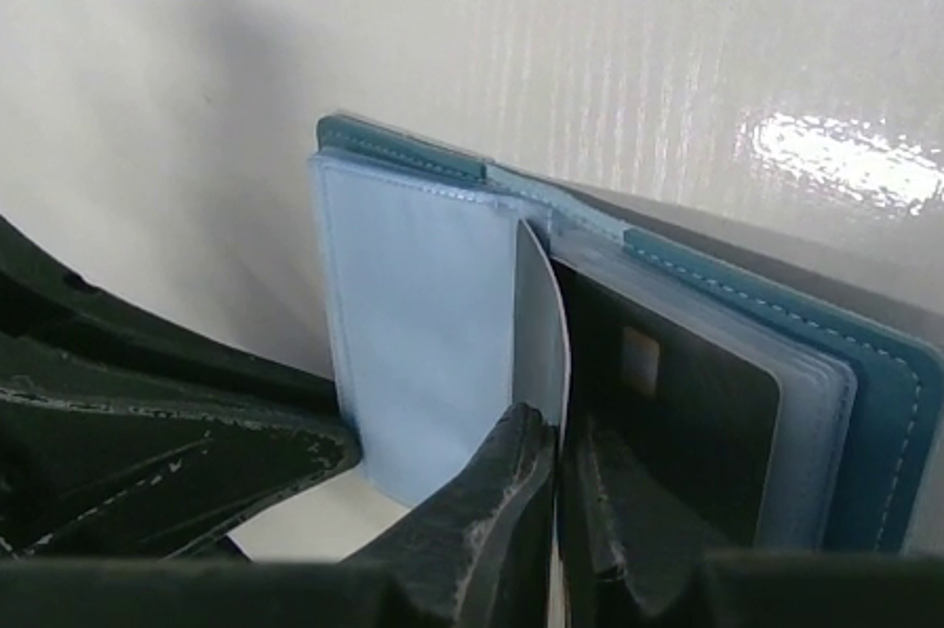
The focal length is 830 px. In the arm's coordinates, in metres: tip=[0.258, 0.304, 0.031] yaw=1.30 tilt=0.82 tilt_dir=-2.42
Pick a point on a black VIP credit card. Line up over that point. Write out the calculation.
Black VIP credit card: at (694, 409)
Where the gripper would land: (629, 382)
Gap right in the image ≈ 0.025 m
Gap up in the image ≈ 0.012 m (measured in the arm's xy plane; from this camera angle, the point appears below the landing spot)
Image right, in the arm's axes = (cos(yaw), sin(yaw)) = (cos(1.30), sin(1.30)) = (0.267, 0.964)
Image up, in the arm's axes = (-sin(yaw), cos(yaw)) = (-0.964, 0.267)
Move = gap right · image right + gap up · image up = 0.025 · (0.267, 0.964) + 0.012 · (-0.964, 0.267) = (-0.005, 0.027) m
New position = tip + move = (0.258, 0.304) + (-0.005, 0.027) = (0.253, 0.331) m
Distance to move = √((-0.005)² + 0.027²) = 0.027 m
Lined up before the move (within 0.02 m)? 0.027 ≥ 0.02, so no
